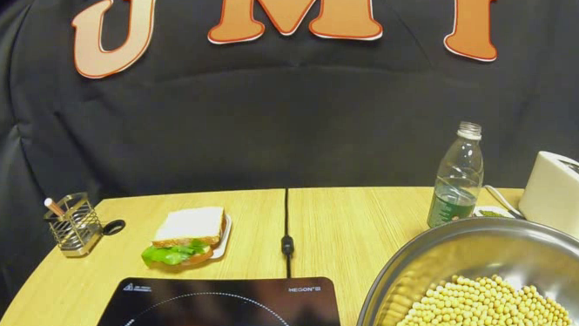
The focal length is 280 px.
<question>Which one is closer up, the light wooden table seen at (326, 230) or the wide stainless-steel pot seen at (456, 264)?</question>
<answer>wide stainless-steel pot</answer>
<question>From the light wooden table seen at (326, 230), how far is the wide stainless-steel pot seen at (456, 264) in centimeters? Digits only.</question>
<answer>28.5</answer>
<question>Can you tell if pixel (225, 226) is more than 66cm away from the camera? Write 1 for yes and 0 for no.</question>
<answer>0</answer>
<question>What distance separates pixel (373, 215) from pixel (108, 149) in centimeters? Digits only.</question>
<answer>74.4</answer>
<question>Can you tell how far pixel (108, 149) is from the camera in centimeters? Digits only.</question>
<answer>70.0</answer>
<question>Where along the depth axis is pixel (552, 219), counting from the camera in centimeters? Digits only.</question>
<answer>34.4</answer>
